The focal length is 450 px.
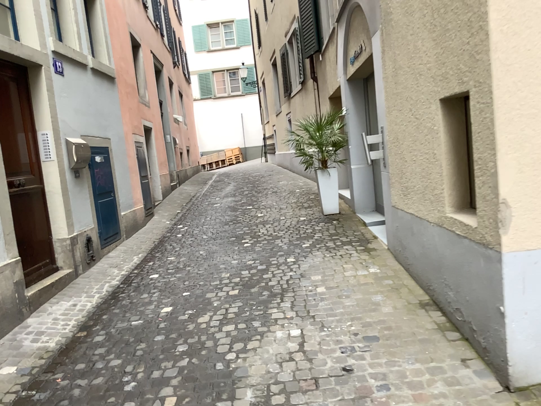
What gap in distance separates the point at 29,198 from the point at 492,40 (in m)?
4.07

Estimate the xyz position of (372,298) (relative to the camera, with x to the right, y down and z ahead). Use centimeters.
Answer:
(84, 75, 356)

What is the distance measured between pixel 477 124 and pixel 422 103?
87 centimetres

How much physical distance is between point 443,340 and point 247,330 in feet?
4.36

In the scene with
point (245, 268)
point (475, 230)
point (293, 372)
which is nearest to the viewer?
point (475, 230)

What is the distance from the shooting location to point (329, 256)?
4730 millimetres

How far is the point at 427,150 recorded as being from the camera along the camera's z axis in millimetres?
3121

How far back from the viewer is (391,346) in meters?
2.81

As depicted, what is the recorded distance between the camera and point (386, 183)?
14.5ft

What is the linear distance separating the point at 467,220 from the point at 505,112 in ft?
2.19

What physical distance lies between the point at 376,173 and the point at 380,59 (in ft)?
3.96

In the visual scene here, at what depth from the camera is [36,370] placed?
300 cm

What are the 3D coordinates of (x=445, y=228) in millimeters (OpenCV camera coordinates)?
(1143, 160, 2848)

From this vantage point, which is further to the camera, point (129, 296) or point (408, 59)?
point (129, 296)

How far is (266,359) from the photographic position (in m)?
2.82

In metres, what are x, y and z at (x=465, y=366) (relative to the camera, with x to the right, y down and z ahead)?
(1.12, 0.92, 2.53)

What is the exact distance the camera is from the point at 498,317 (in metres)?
2.31

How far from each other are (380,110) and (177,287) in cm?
260

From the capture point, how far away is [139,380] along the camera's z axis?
276 cm

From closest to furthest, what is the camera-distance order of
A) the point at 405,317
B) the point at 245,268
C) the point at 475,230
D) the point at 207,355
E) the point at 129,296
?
1. the point at 475,230
2. the point at 207,355
3. the point at 405,317
4. the point at 129,296
5. the point at 245,268

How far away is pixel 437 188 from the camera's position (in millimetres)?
3010

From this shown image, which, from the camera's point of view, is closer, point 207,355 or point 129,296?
point 207,355

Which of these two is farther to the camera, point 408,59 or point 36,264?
point 36,264
